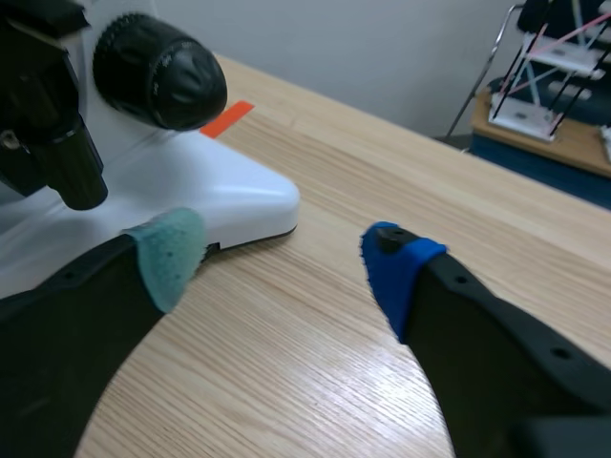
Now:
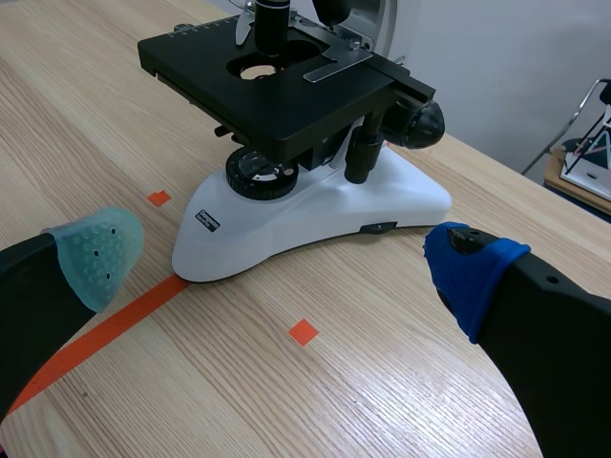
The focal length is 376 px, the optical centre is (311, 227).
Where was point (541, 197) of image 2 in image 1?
[443, 159]
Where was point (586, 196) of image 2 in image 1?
[518, 138]
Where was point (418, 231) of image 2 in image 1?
[266, 245]
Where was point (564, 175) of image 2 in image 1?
[492, 119]
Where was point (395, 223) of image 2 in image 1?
[218, 245]
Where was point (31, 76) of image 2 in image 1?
out of view
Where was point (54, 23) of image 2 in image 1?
out of view
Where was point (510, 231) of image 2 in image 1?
[401, 217]
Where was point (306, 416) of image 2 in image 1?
out of view
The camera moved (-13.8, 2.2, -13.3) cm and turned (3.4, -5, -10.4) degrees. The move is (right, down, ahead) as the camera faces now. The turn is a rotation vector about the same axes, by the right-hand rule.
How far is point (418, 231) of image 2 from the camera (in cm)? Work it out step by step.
Match in image 1: (266, 245)
Lens distortion: small
With the camera's turn undone = (266, 245) rotated by (-3.4, 5, 10.4) degrees = (294, 262)
Disparity in x = 294 - 418 = -124 px
Pixels from centre = 294 - 311 = -17 px
Depth = (focal length · move right - pixels from centre · move ahead) / disparity = (376 · (-13.8) - (-17) · (-13.3)) / (-124) = (-5188.8 - 226.1) / (-124) = -5414.9 / (-124) = 43.7 cm
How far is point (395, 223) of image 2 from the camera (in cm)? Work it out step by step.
Match in image 1: (218, 245)
Lens distortion: small
With the camera's turn undone = (218, 245) rotated by (-3.4, 5, 10.4) degrees = (248, 253)
Disparity in x = 248 - 395 = -147 px
Pixels from centre = 248 - 311 = -63 px
Depth = (focal length · move right - pixels from centre · move ahead) / disparity = (376 · (-13.8) - (-63) · (-13.3)) / (-147) = (-5188.8 - 837.9) / (-147) = -6026.7 / (-147) = 41.0 cm
